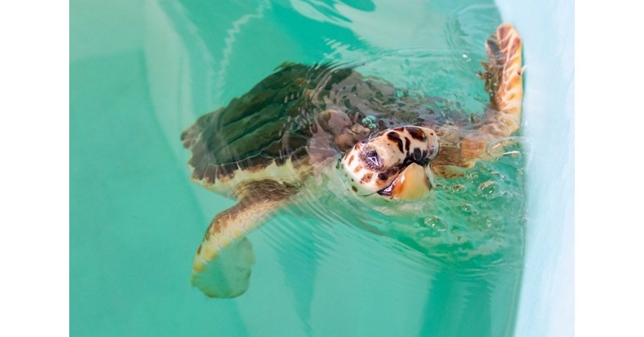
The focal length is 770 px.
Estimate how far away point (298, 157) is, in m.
1.373
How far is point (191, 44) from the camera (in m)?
1.640
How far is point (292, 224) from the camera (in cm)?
144.1
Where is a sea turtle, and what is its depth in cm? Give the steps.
Location: (338, 142)
Edges: (208, 188), (522, 79)
Apparent span = sqrt((522 - 208)**2 + (188 - 79)**2) = 332 px
Actual span ~ 60.0 cm
Depth = focal length * actual span / apparent span = 770 * 60.0 / 332 = 139.2 cm
